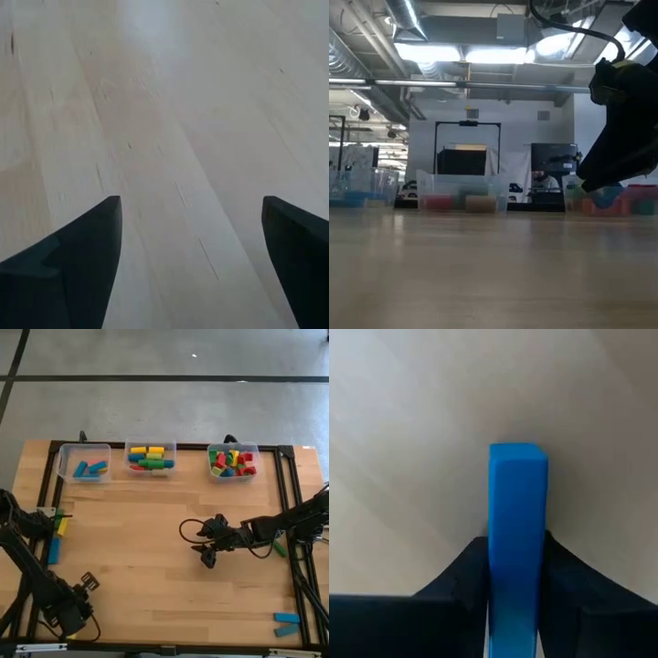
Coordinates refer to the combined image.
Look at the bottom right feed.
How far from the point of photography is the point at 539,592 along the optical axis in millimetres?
83

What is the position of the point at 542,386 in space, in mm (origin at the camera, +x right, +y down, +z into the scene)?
(15, -34, 97)

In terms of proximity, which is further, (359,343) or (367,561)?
(367,561)

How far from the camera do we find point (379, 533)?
0.364ft

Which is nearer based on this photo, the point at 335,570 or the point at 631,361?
the point at 631,361

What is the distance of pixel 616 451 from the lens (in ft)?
0.34

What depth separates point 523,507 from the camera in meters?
0.07

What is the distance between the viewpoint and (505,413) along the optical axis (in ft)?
0.32

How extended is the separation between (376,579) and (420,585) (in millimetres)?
18

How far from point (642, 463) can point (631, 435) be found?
0.035 feet

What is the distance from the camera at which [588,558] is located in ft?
0.37

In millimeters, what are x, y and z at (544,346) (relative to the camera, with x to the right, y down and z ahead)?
(16, -46, 93)

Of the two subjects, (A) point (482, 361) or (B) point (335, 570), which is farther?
(B) point (335, 570)

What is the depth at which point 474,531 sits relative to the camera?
110mm

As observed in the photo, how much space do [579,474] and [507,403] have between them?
3.5 cm

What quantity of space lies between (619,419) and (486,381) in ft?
0.15

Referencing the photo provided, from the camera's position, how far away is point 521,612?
79 mm

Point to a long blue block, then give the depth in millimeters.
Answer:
(518,493), 70 millimeters
